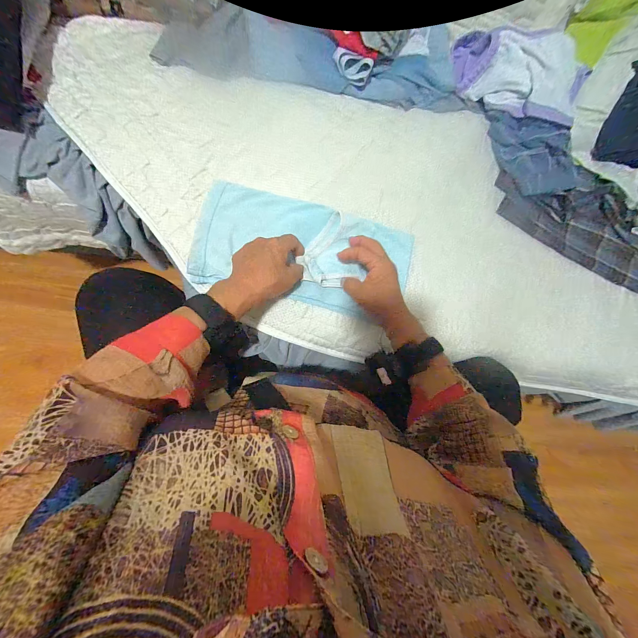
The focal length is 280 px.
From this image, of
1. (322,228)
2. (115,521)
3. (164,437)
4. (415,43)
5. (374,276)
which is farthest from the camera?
(415,43)

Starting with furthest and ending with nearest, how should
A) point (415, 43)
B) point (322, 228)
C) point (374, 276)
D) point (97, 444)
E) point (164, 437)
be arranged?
point (415, 43), point (322, 228), point (374, 276), point (164, 437), point (97, 444)

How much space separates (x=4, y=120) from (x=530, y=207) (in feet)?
2.770

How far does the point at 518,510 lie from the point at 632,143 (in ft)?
2.267

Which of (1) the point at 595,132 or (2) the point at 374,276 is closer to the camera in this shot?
(2) the point at 374,276

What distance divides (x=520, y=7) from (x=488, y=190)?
339mm

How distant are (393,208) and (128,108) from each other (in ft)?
1.486

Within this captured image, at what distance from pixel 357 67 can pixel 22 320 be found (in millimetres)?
1360

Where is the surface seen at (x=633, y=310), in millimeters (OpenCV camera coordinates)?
(560, -15, 495)

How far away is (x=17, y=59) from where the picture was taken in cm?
39.9

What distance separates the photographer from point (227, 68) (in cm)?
45.8

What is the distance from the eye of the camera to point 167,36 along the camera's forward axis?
1.524 ft

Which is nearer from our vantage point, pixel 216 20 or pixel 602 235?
pixel 216 20

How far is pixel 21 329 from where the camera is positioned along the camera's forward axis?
104.6 cm

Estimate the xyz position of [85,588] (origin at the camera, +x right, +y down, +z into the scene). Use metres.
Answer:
(-0.108, 0.125, 0.129)

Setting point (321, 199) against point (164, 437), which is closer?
point (164, 437)

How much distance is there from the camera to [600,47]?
0.493 meters

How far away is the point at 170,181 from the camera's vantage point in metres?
0.439

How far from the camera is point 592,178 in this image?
513mm

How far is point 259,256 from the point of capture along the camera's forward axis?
342mm

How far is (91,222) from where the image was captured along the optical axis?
1.417ft

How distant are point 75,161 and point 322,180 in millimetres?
369

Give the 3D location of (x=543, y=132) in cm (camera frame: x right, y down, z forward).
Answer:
(38.4, -31.9, 47.6)
